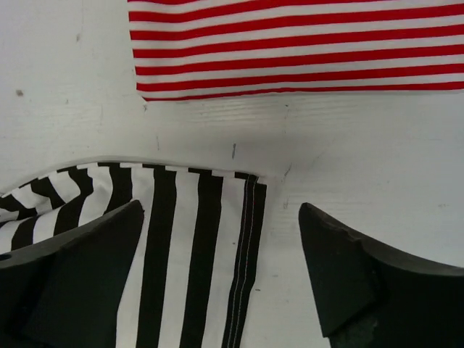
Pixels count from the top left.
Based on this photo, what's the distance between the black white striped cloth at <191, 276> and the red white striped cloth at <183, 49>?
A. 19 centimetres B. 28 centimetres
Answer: A.
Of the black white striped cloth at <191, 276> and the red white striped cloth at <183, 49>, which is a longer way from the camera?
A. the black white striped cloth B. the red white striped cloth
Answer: A.
